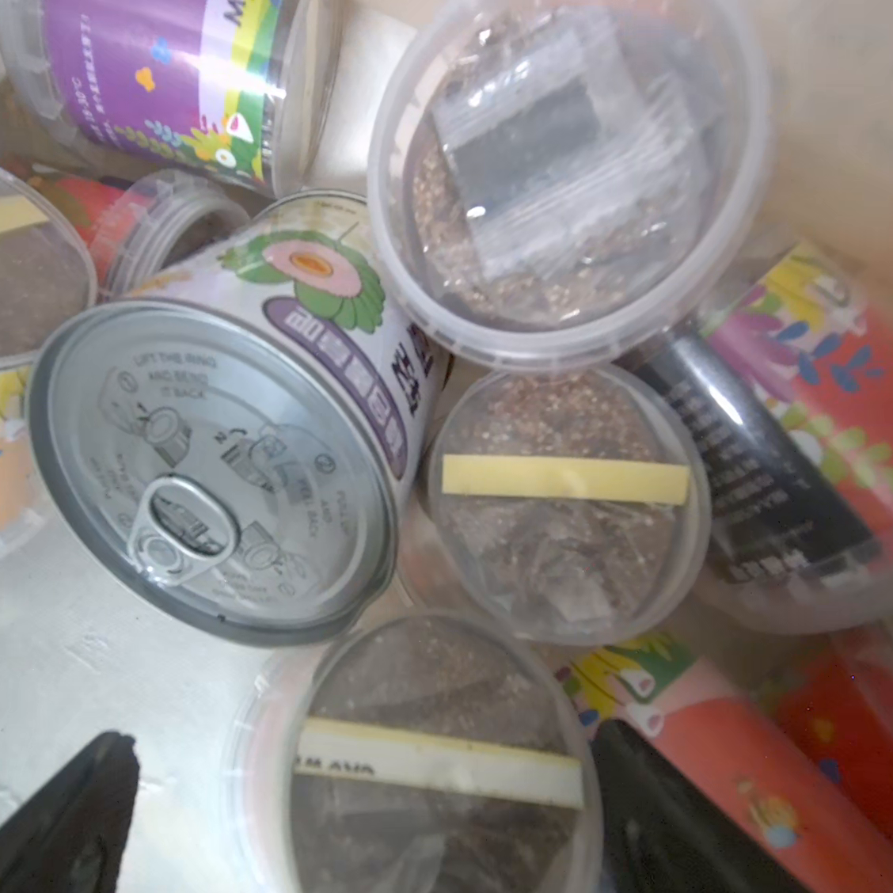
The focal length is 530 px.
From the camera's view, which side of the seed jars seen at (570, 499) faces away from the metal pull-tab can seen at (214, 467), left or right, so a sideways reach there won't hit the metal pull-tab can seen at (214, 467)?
right
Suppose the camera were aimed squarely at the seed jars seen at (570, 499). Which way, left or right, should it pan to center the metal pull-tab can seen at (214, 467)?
left
